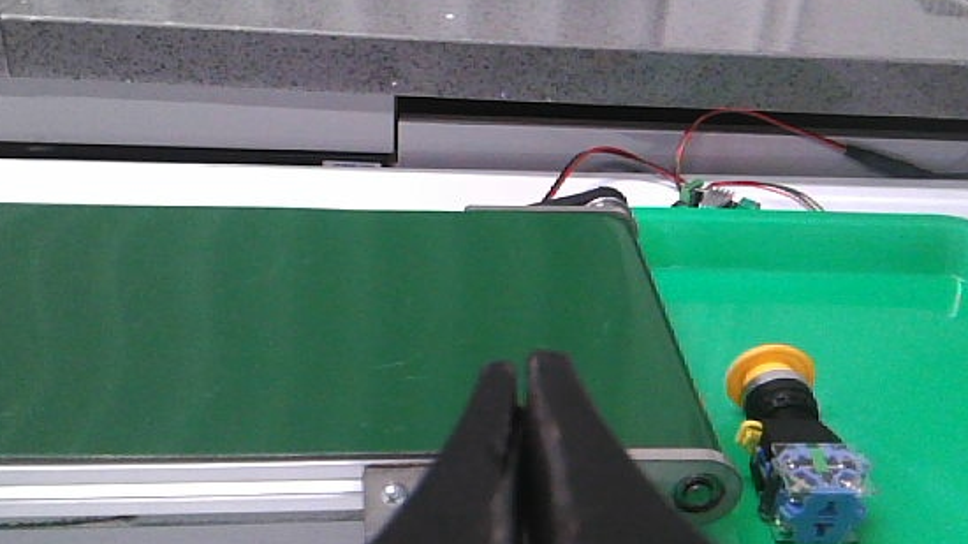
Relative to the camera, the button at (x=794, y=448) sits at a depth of 32.5 cm.
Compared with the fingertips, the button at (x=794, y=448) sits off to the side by 9.9 cm right.
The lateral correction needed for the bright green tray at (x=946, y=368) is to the right.
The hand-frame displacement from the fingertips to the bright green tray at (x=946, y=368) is 20.2 cm right, 15.9 cm down and 26.9 cm forward.
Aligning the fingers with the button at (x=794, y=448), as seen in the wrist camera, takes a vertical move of 13.4 cm down.
